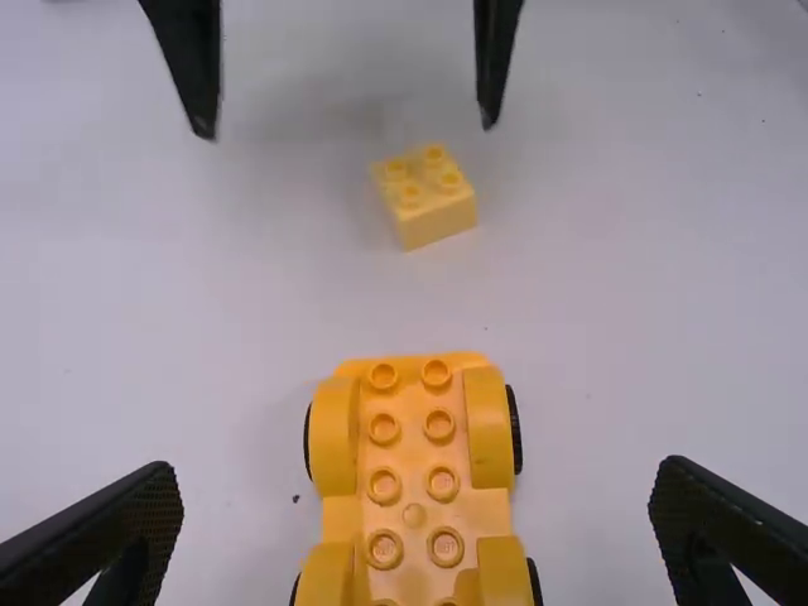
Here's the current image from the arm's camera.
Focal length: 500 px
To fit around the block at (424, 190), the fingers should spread three centimetres.
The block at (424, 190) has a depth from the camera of nineteen centimetres.
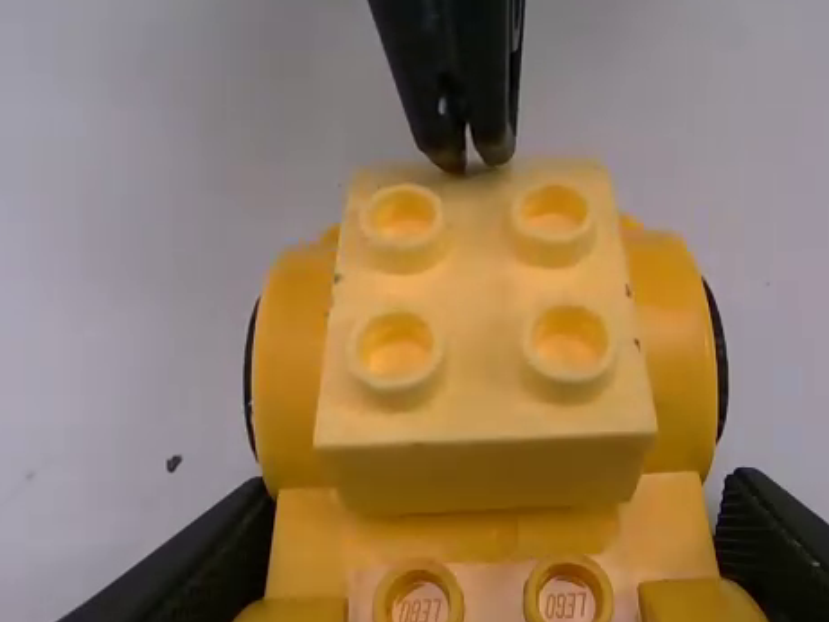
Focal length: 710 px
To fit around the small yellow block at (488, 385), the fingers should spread three centimetres.
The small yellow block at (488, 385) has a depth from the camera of seven centimetres.
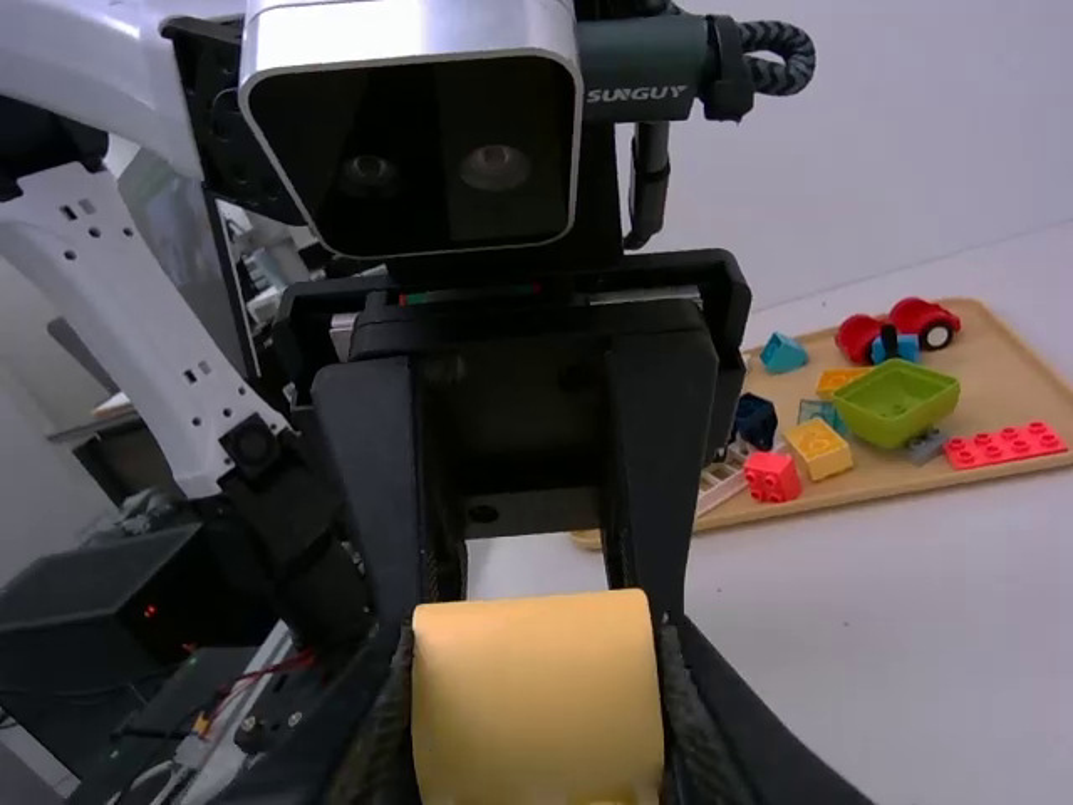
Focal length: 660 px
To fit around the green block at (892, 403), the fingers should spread seven centimetres.
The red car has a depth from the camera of fifty-seven centimetres.
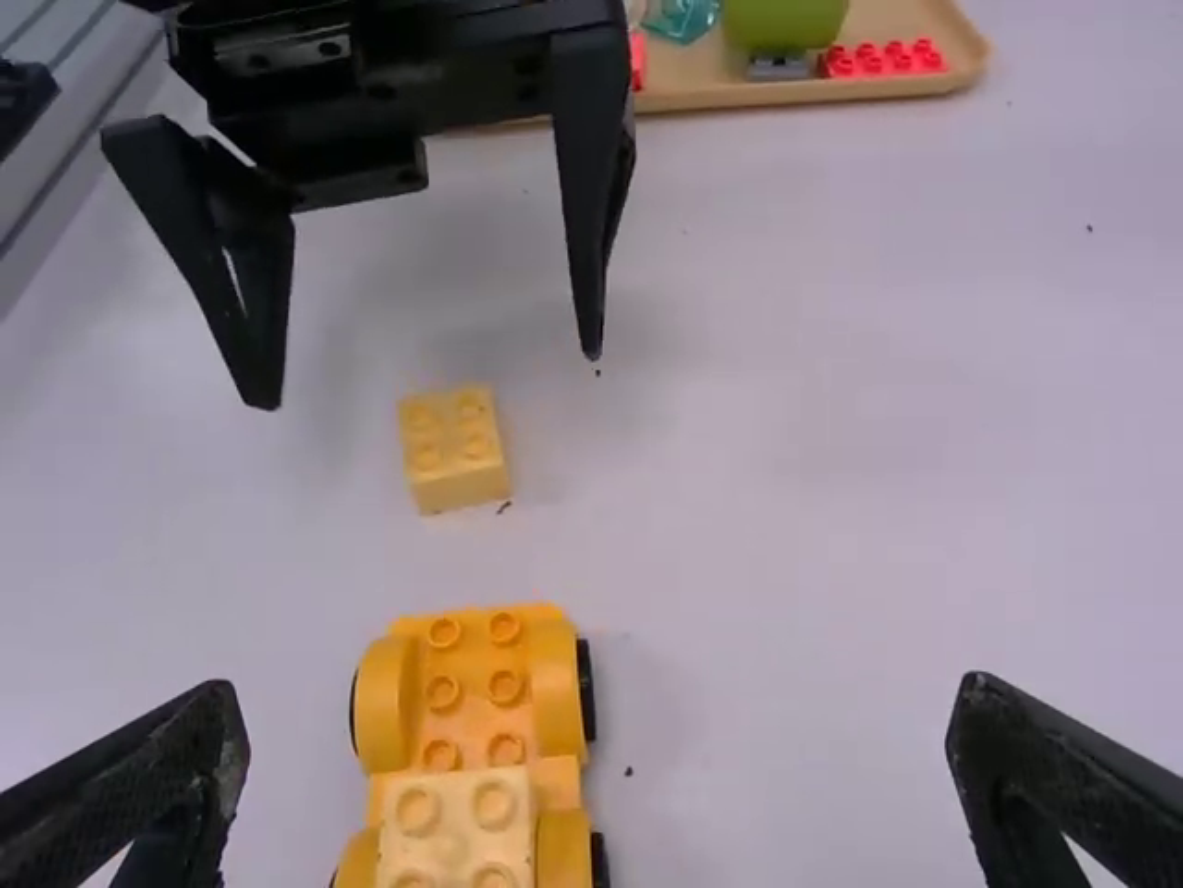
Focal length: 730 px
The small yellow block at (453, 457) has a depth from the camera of twenty-three centimetres.
